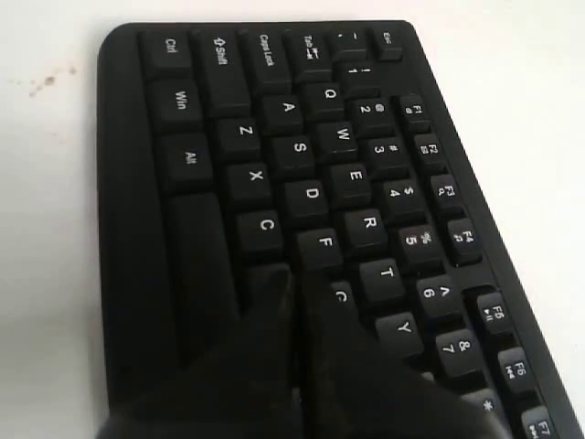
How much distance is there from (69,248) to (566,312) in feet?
0.647

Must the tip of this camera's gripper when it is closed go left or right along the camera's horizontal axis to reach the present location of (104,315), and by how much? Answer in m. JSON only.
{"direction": "left", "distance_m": 0.060}

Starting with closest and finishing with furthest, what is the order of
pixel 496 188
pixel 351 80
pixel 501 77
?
1. pixel 351 80
2. pixel 496 188
3. pixel 501 77

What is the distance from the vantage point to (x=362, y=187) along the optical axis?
0.168m

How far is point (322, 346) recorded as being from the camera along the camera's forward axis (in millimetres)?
78

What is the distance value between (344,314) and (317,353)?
0.058 feet

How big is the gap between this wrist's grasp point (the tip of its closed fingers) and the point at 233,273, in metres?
0.035

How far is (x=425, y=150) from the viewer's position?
0.183 meters

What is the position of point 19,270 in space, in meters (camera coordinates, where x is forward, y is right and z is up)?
(0.147, -0.088, -0.022)

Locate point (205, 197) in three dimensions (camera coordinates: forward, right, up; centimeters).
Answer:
(15.3, -2.9, 0.1)

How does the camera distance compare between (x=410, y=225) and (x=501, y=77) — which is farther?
(x=501, y=77)

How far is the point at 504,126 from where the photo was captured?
0.744 ft

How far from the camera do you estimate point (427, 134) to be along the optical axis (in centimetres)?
18.7

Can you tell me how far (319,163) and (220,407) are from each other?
0.407 feet

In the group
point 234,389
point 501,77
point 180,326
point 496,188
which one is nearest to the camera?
point 234,389

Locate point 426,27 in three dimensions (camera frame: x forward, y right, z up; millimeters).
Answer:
(241, 72, 92)

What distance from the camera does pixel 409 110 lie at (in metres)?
0.190

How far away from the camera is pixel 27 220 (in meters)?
0.154

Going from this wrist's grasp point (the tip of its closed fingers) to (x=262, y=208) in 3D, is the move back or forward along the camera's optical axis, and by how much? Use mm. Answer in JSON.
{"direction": "forward", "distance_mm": 37}

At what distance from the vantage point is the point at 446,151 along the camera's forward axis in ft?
0.616

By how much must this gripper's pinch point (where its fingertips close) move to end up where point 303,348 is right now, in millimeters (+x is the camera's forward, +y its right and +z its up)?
(-20, 1, 1)

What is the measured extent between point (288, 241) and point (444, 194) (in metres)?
0.067

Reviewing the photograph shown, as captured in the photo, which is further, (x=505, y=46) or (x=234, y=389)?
(x=505, y=46)

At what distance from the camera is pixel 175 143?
159 millimetres

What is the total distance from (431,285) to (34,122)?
156 millimetres

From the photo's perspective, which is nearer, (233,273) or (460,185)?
(233,273)

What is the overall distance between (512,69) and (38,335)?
250 millimetres
